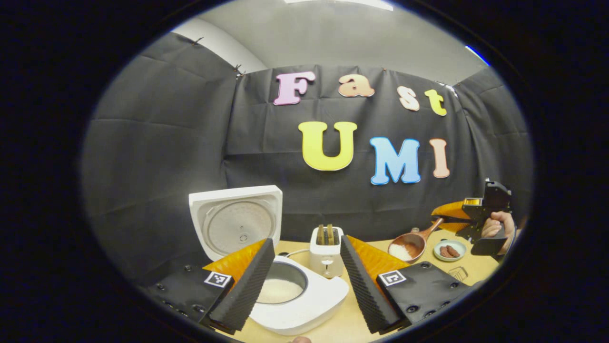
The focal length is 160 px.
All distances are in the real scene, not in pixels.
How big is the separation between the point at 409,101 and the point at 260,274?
4.149 ft

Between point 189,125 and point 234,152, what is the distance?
1.237ft

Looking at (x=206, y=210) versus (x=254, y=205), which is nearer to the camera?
(x=206, y=210)

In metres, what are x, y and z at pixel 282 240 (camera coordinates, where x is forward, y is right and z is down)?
(0.901, -0.152, 0.499)

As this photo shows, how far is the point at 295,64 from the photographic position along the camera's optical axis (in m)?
1.978

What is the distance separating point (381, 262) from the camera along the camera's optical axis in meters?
0.084

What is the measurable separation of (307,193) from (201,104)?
91.7 centimetres

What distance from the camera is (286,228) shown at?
89.8 centimetres

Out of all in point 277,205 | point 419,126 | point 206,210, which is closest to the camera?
point 206,210

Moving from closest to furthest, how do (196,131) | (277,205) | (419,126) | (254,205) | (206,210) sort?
(206,210), (254,205), (277,205), (196,131), (419,126)

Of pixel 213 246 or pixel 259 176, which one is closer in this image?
pixel 213 246

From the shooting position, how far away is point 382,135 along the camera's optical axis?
0.834m

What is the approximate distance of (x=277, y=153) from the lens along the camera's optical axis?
2.955ft

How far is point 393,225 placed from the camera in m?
0.814

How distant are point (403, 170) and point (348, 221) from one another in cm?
50.7

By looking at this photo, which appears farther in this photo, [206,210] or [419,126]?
[419,126]

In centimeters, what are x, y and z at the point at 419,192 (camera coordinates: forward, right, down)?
(78.9, 75.1, 14.2)

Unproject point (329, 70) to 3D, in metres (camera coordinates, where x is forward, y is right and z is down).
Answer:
(0.863, 0.180, -0.859)

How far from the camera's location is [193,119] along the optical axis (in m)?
0.645

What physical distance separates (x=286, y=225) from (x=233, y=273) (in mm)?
876

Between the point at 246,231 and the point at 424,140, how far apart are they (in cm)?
115.4

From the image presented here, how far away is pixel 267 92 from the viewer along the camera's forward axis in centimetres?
91.0

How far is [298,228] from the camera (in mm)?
892
